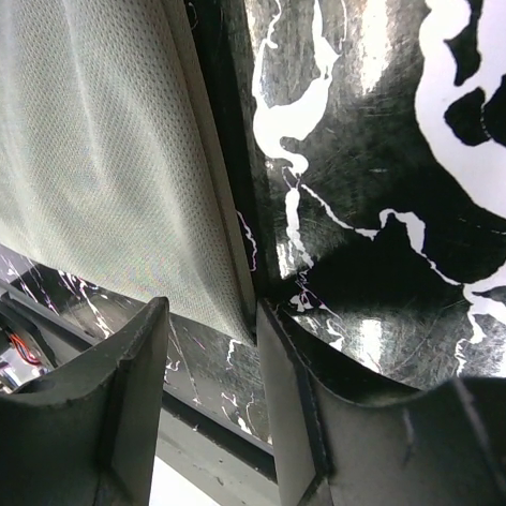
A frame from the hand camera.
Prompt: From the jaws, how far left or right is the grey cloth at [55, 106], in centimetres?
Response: 5.2 cm to the left

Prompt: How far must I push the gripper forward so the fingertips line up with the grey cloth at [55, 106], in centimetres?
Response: 4.5 cm

